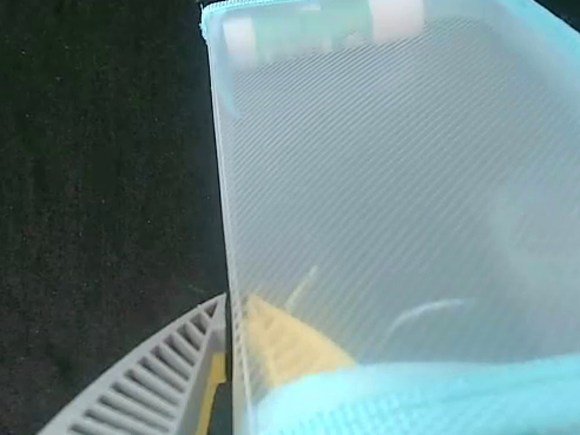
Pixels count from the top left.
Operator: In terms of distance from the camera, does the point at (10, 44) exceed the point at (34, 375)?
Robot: no
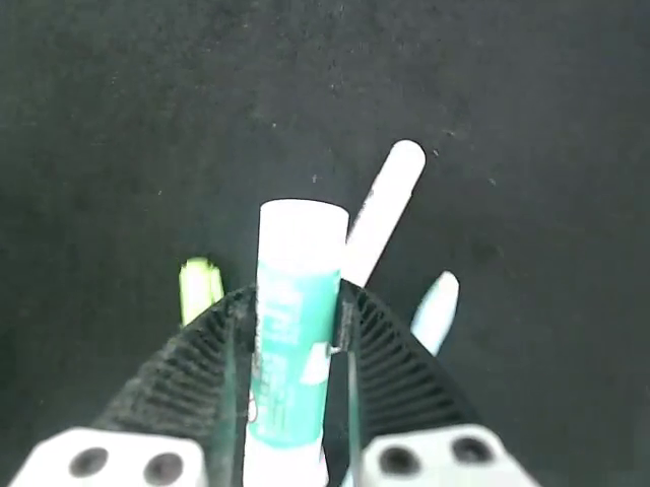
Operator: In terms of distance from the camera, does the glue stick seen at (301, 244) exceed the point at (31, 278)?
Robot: no
